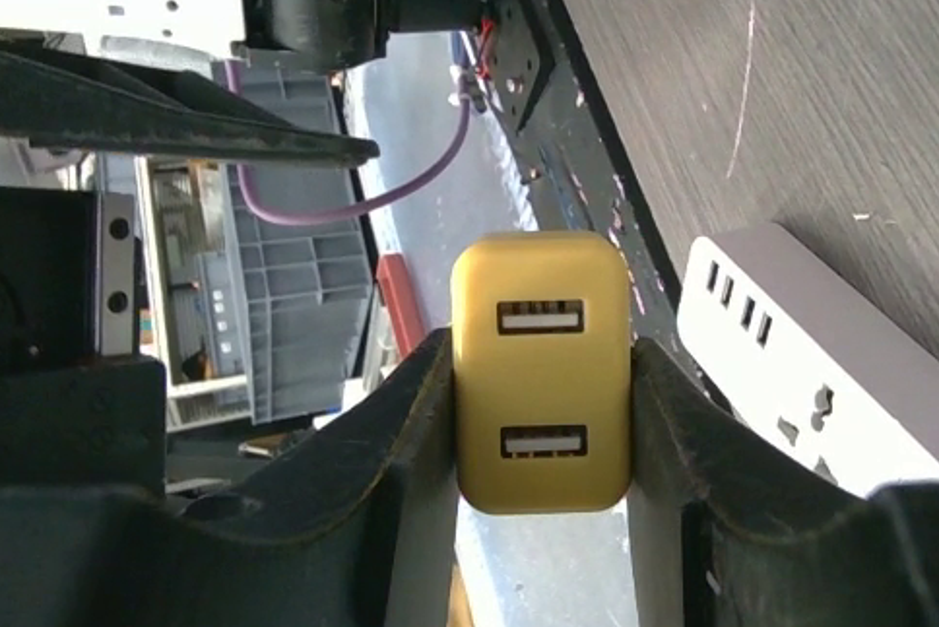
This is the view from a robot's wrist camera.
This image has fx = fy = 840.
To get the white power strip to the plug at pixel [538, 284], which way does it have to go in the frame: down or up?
up

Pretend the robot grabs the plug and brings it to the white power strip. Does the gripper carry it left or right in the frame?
right

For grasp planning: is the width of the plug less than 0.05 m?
yes

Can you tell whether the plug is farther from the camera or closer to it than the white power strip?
closer

